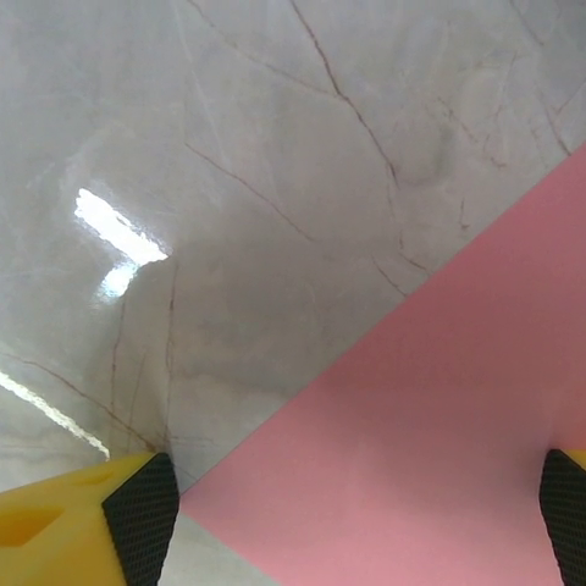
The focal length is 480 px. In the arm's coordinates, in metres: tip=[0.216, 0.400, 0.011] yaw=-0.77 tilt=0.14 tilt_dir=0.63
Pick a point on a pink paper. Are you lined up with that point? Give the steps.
Pink paper: pixel (585, 326)
Going straight down, the gripper lands at: (358, 475)
Offset right in the image: about 0.039 m
Offset up in the image: about 0.031 m
Image right, in the arm's axes = (cos(yaw), sin(yaw)) = (cos(-0.77), sin(-0.77)) = (0.718, -0.696)
Image up, in the arm's axes = (-sin(yaw), cos(yaw)) = (0.696, 0.718)
Move = offset right * image right + offset up * image up = 0.039 * (0.718, -0.696) + 0.031 * (0.696, 0.718) = (0.050, -0.005) m
New position = tip + move = (0.216, 0.400) + (0.050, -0.005) = (0.266, 0.395) m
Length of the move = sqrt(0.050^2 + (-0.005)^2) = 0.050 m
Lined up (within 0.02 m)? 0.050 >= 0.02, so no
